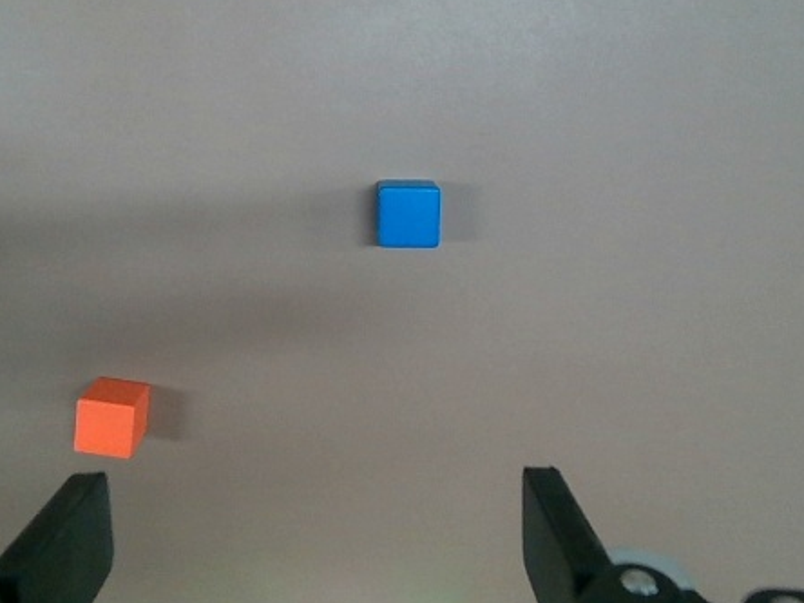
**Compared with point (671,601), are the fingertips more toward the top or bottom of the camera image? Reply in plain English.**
The fingertips are closer to the top edge than point (671,601).

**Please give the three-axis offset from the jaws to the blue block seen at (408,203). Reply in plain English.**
It needs 2.0 inches to the right, 1.2 inches up and 16.0 inches forward.

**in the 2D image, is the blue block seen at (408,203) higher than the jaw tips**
Yes.

